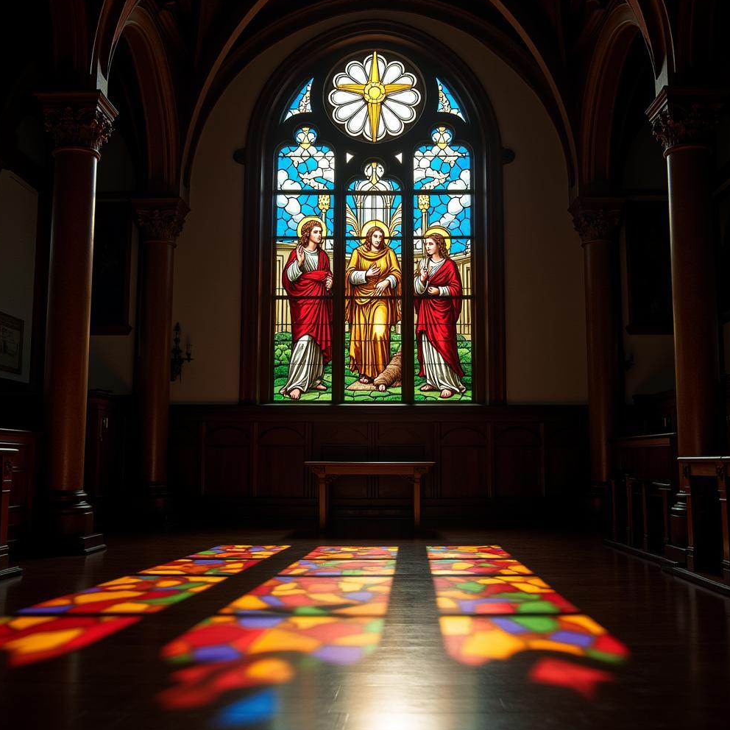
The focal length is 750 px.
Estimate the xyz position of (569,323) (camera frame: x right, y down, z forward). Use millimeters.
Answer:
(2932, -595, 10688)

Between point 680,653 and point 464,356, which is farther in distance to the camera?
point 464,356

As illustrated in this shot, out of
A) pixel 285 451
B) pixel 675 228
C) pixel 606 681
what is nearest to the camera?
pixel 606 681

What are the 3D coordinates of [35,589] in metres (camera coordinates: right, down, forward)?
(-2.22, 1.51, 5.05)

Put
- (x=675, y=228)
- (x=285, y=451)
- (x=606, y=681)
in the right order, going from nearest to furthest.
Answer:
(x=606, y=681) → (x=675, y=228) → (x=285, y=451)

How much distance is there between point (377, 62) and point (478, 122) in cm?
188

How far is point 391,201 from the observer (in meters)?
11.2

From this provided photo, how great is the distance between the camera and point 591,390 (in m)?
9.91

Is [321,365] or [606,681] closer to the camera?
[606,681]

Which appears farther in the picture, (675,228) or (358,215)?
(358,215)

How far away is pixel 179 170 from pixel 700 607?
8640 mm

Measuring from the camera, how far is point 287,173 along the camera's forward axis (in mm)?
11293

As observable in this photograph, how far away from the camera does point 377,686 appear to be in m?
2.93

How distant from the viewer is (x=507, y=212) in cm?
1095

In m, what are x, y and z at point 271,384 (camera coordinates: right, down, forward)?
(-1.33, 0.28, 10.71)

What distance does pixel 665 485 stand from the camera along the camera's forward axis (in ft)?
21.4

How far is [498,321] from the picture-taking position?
1068 centimetres

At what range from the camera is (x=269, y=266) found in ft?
36.1

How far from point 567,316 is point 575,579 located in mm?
5766

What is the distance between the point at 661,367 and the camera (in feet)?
33.9

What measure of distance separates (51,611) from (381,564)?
2803mm

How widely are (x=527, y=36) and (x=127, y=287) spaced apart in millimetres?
6592

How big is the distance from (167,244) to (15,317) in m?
2.18
